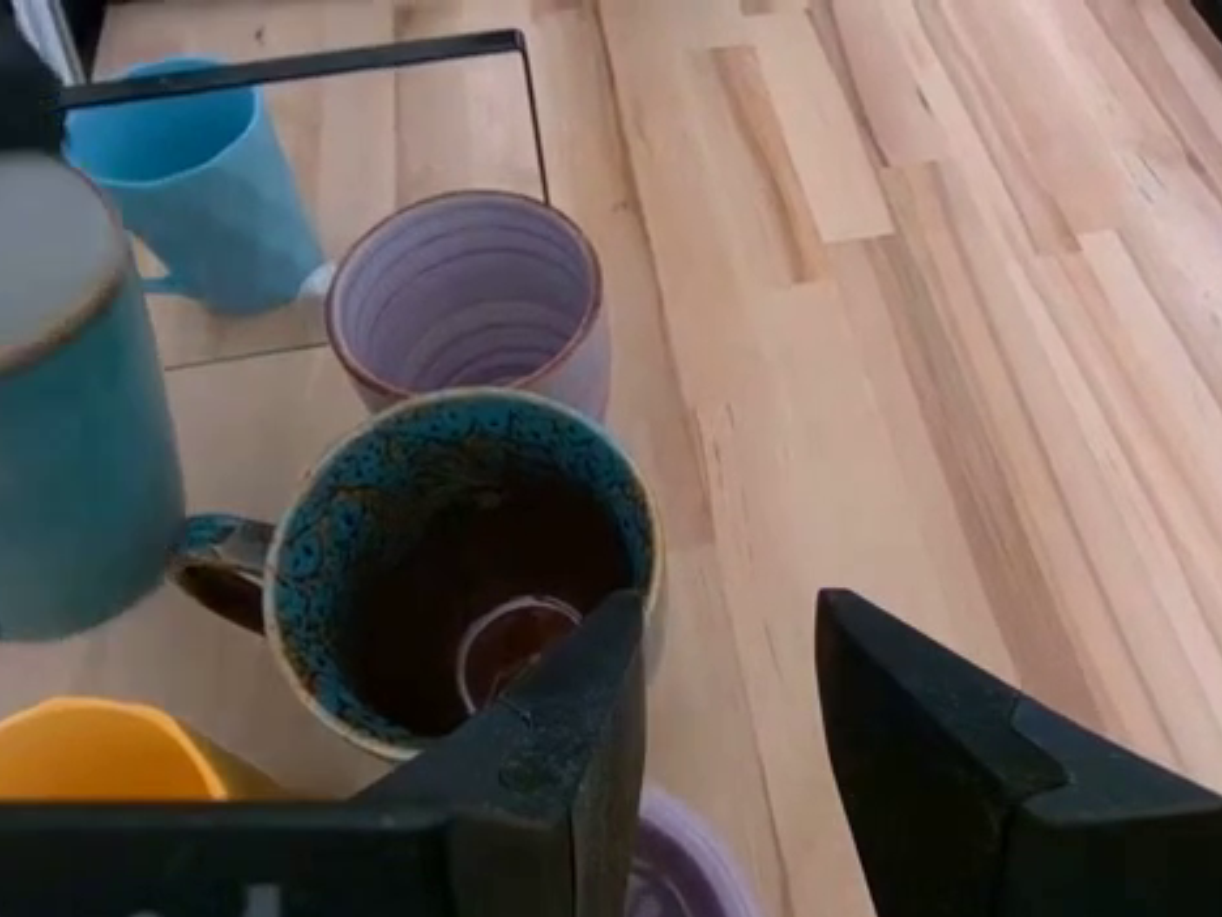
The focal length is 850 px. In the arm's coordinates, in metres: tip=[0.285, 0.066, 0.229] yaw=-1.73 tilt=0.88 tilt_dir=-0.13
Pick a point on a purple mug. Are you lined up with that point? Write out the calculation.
Purple mug: at (466, 291)
Where the gripper would land if lowered vertically: (713, 846)
Gap right in the image ≈ -0.084 m
Gap up in the image ≈ 0.169 m
Image right, in the arm's axes = (cos(yaw), sin(yaw)) = (cos(-1.73), sin(-1.73)) = (-0.159, -0.987)
Image up, in the arm's axes = (-sin(yaw), cos(yaw)) = (0.987, -0.159)
Move = gap right × image right + gap up × image up = -0.084 × (-0.159, -0.987) + 0.169 × (0.987, -0.159) = (0.180, 0.056) m
Goal = tip + move = (0.285, 0.066) + (0.180, 0.056) = (0.465, 0.122) m
Distance to move = √(0.180² + 0.056²) = 0.189 m
Lined up (within 0.02 m)? 0.189 ≥ 0.02, so no
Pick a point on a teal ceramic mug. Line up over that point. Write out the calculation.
Teal ceramic mug: at (466, 526)
Where the gripper would land if lowered vertically: (713, 846)
Gap right in the image ≈ -0.077 m
Gap up in the image ≈ 0.083 m
Image right, in the arm's axes = (cos(yaw), sin(yaw)) = (cos(-1.73), sin(-1.73)) = (-0.159, -0.987)
Image up, in the arm's axes = (-sin(yaw), cos(yaw)) = (0.987, -0.159)
Move = gap right × image right + gap up × image up = -0.077 × (-0.159, -0.987) + 0.083 × (0.987, -0.159) = (0.094, 0.063) m
Goal = tip + move = (0.285, 0.066) + (0.094, 0.063) = (0.379, 0.129) m
Distance to move = √(0.094² + 0.063²) = 0.113 m
Lined up before moving (within 0.02 m)? 0.113 ≥ 0.02, so no
